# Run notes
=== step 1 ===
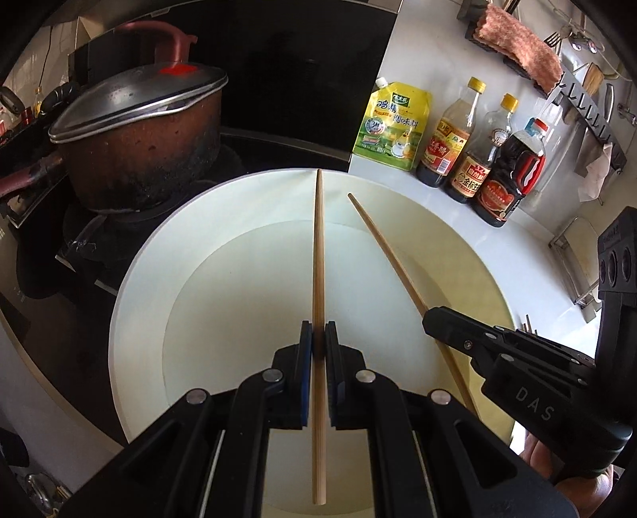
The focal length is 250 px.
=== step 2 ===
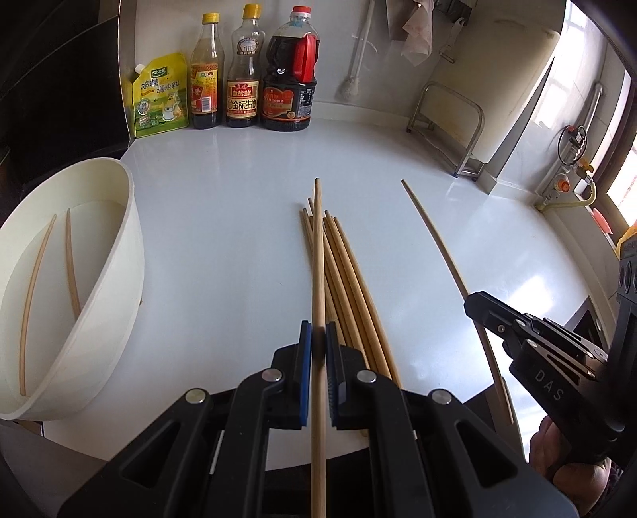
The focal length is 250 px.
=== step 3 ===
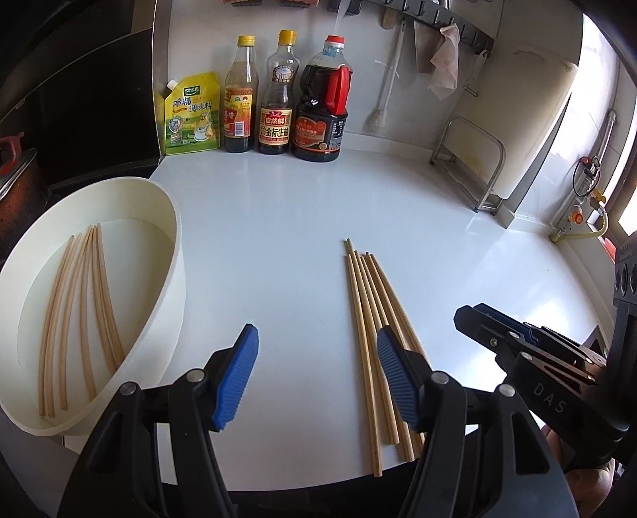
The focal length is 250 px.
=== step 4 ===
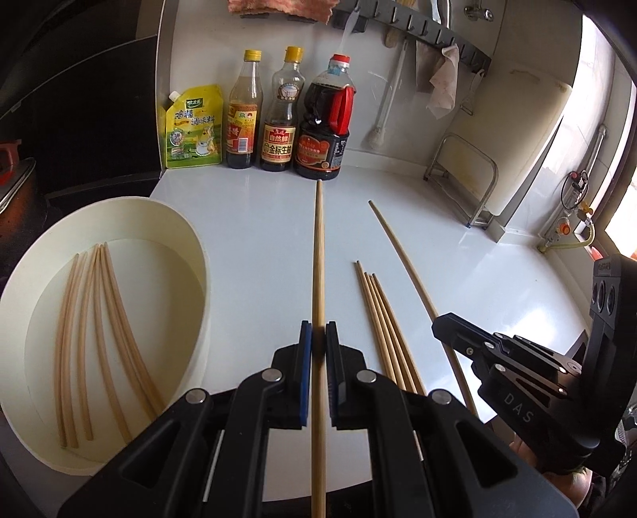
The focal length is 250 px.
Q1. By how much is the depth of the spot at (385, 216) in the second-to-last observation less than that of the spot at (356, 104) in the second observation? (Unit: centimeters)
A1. 11.7 centimetres

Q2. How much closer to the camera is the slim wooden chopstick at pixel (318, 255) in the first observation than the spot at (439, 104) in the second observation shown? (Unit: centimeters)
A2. 26.2 centimetres

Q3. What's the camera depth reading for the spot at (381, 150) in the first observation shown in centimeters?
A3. Approximately 42.1 centimetres

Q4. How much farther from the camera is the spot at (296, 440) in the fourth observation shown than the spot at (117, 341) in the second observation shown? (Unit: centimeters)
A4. 4.1 centimetres

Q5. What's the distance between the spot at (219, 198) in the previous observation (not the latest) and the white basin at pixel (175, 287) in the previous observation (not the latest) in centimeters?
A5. Approximately 21.6 centimetres

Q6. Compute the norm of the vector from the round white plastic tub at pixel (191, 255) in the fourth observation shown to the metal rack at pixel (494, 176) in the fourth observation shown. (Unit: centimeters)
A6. Approximately 55.9 centimetres

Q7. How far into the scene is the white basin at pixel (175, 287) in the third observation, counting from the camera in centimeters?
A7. Approximately 15.1 centimetres

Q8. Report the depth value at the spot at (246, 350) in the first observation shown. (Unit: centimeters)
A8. Approximately 15.9 centimetres

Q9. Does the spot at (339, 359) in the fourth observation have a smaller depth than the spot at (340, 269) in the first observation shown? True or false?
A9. True

